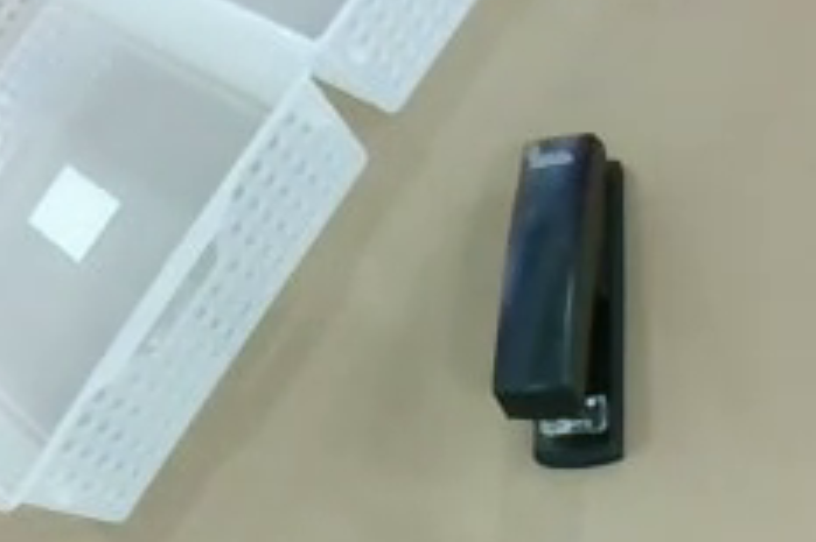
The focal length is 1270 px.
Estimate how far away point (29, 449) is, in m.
0.548
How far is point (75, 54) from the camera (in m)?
0.666
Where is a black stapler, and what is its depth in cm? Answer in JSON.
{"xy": [562, 340], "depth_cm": 41.2}
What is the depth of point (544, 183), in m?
0.453
